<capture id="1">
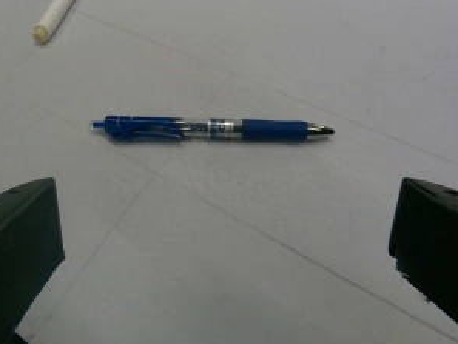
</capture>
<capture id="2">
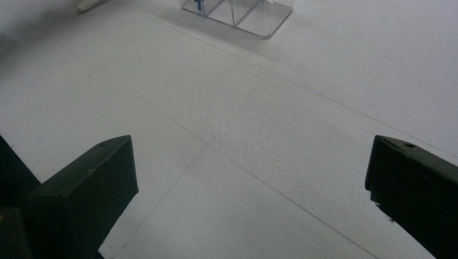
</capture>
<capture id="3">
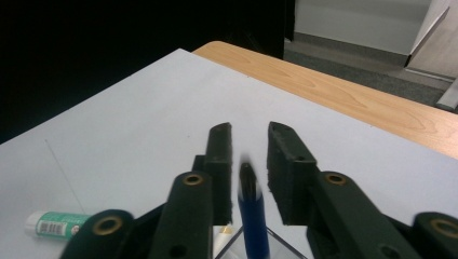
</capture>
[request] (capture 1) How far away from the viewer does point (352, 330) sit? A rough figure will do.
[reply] Around 6 in.
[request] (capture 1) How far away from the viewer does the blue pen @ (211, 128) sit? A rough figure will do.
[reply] Around 8 in.
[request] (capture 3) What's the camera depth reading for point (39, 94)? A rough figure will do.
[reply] Around 22 in.
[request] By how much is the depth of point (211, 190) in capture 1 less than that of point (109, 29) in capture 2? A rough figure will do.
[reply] 4 in.
